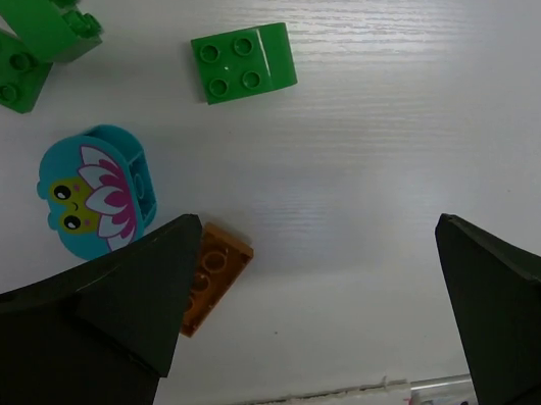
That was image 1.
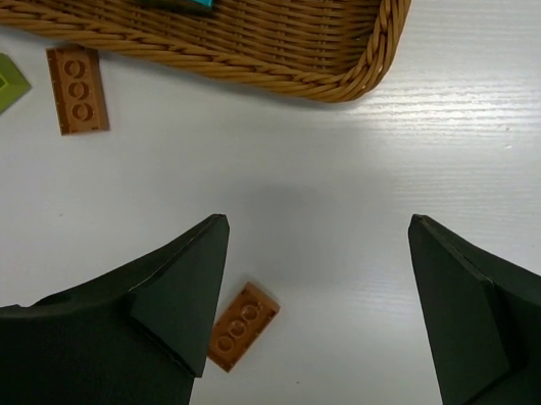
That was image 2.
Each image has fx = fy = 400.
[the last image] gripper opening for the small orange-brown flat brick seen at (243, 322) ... 1.2 inches.
